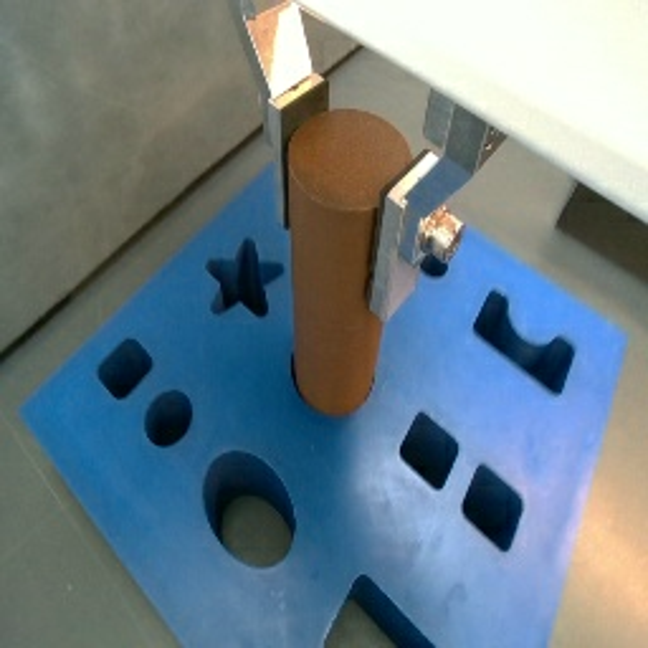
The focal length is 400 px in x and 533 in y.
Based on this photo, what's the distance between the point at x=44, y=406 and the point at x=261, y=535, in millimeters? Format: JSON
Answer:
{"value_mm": 118}
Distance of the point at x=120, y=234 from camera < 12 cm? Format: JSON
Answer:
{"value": false}
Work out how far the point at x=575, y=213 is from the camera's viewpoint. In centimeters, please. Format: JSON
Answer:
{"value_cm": 32.4}
